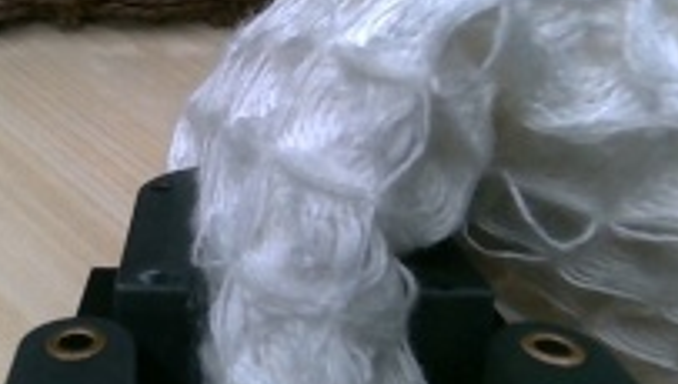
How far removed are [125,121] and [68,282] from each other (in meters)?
0.05

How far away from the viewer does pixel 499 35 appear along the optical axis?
0.259ft

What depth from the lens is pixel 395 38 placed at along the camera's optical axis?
75 millimetres

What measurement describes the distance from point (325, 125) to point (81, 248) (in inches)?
4.20

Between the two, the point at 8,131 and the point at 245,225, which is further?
the point at 8,131

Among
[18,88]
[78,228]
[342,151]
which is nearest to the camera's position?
[342,151]

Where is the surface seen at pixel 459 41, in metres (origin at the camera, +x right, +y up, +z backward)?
(0.012, 0.015, -0.077)

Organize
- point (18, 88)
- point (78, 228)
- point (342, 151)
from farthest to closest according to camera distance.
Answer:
point (18, 88), point (78, 228), point (342, 151)

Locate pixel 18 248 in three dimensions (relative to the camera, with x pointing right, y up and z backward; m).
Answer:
(-0.075, -0.013, -0.160)

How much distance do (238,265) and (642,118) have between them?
0.147ft

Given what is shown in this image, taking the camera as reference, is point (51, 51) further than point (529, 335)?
Yes

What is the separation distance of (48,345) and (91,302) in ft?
0.06

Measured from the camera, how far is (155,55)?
20.2 cm

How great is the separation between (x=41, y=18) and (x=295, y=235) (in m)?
0.17

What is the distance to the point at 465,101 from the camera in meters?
0.08

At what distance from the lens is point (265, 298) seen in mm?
72

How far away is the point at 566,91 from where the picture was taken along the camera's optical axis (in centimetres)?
8.4

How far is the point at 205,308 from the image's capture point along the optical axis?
77 millimetres

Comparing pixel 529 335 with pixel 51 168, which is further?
pixel 51 168

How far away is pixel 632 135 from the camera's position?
83 mm

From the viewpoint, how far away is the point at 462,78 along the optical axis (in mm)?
79

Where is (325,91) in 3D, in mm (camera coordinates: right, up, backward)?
(-2, 10, -76)
